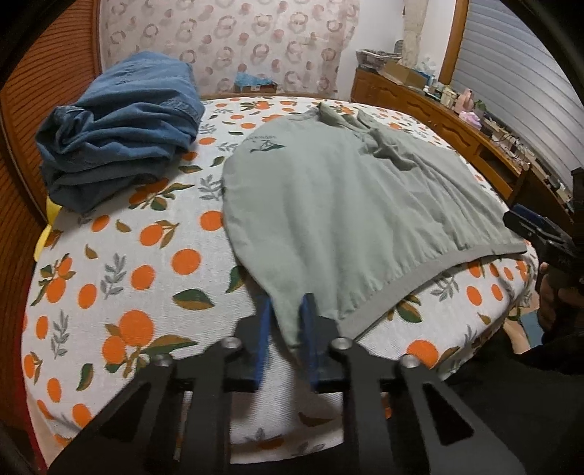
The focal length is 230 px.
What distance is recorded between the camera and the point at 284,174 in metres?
0.195

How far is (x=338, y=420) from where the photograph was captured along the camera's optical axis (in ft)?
0.303

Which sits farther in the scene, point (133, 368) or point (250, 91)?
point (250, 91)

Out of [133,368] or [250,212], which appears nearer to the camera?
[133,368]

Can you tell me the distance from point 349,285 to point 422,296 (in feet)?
0.217

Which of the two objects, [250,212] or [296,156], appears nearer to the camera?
[250,212]

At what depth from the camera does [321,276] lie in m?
0.142

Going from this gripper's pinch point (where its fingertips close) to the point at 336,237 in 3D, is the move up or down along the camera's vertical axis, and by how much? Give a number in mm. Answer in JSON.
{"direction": "up", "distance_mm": 42}

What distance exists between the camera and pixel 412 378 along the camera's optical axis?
0.058m

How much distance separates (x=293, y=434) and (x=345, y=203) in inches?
6.80

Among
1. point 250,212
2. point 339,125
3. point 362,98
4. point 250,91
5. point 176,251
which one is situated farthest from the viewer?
point 362,98

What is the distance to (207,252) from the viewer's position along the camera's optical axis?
5.94 inches

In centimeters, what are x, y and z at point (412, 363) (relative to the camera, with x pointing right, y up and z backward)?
(4.6, -4.2, -6.4)

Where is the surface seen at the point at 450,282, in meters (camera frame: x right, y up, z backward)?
(0.144, -0.031, -0.157)

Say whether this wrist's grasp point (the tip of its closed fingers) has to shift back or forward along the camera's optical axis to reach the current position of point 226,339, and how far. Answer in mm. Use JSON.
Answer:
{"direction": "back", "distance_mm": 49}

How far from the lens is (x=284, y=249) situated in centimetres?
15.9

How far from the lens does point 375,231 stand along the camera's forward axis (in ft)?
0.568

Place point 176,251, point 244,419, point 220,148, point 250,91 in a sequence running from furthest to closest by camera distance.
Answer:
point 250,91 → point 220,148 → point 176,251 → point 244,419

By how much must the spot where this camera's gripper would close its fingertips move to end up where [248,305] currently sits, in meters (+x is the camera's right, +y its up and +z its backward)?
(-0.023, 0.000, -0.001)

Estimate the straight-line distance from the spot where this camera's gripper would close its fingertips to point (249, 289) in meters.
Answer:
0.025

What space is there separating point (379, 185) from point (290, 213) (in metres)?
0.104

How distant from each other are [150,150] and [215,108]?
0.224 m

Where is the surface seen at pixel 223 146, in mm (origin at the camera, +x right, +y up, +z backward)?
(-74, 118, -239)

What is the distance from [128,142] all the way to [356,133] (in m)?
0.282

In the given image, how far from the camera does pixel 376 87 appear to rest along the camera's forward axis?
1564mm

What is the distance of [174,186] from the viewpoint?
0.188 meters

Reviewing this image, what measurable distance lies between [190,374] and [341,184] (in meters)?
0.191
